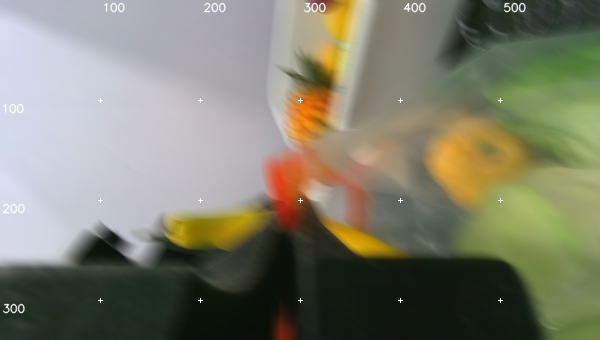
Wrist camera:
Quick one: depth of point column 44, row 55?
65.3 cm
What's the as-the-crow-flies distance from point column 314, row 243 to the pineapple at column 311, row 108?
45.4 cm
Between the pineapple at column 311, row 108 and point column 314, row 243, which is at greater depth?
the pineapple at column 311, row 108
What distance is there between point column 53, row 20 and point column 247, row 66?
35.4 cm
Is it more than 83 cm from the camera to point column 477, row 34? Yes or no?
no
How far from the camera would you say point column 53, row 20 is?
65.8 cm
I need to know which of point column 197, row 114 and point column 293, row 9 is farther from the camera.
point column 197, row 114
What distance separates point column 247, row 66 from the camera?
75.1 cm
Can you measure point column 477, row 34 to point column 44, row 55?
70.4 cm
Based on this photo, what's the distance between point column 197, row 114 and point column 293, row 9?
27.3 cm
